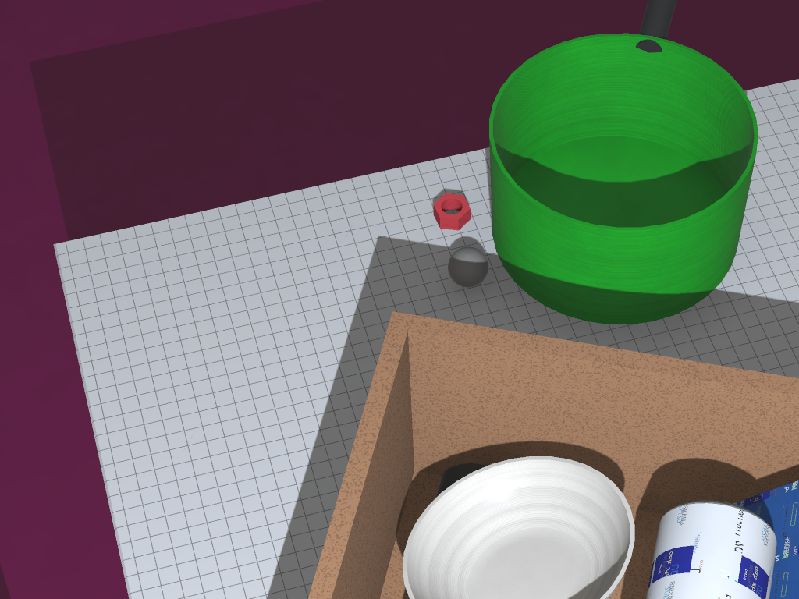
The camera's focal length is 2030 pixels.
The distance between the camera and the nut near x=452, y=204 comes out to 1.62 meters.
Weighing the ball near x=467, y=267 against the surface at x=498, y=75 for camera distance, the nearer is the ball near x=467, y=267.
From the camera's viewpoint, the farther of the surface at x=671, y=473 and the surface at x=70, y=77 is the surface at x=70, y=77.
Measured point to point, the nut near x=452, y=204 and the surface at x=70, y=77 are 1.51 meters apart.
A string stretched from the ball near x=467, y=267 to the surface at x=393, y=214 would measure 0.10 meters.
